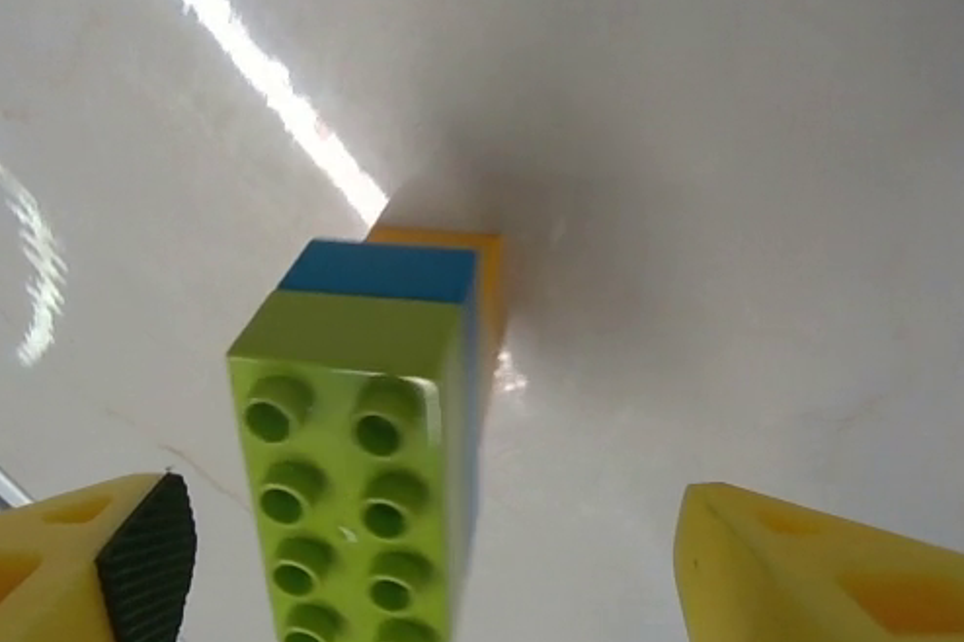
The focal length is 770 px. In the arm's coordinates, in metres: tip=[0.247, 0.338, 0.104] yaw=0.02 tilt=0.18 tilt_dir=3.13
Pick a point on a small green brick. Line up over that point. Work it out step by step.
Small green brick: at (350, 389)
Spot straight below the gripper: (451, 414)
Offset right in the image ~ -0.014 m
Offset up in the image ~ 0.003 m
Image right, in the arm's axes = (cos(yaw), sin(yaw)) = (cos(0.02), sin(0.02)) = (1.000, 0.020)
Image up, in the arm's axes = (-sin(yaw), cos(yaw)) = (-0.020, 1.000)
Move = offset right * image right + offset up * image up = -0.014 * (1.000, 0.020) + 0.003 * (-0.020, 1.000) = (-0.014, 0.003) m
Target = tip + move = (0.247, 0.338) + (-0.014, 0.003) = (0.233, 0.341) m
Length of the move = sqrt((-0.014)**2 + 0.003**2) = 0.014 m
Lined up already (within 0.02 m)? 0.014 < 0.02, so yes
